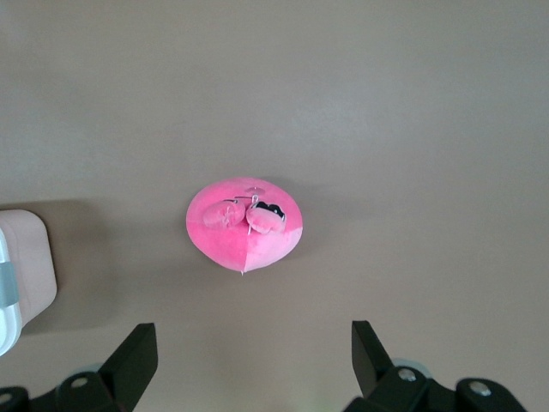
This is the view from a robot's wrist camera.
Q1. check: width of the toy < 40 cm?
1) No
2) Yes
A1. 2)

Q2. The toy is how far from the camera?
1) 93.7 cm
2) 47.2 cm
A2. 2)

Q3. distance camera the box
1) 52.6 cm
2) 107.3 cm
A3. 1)

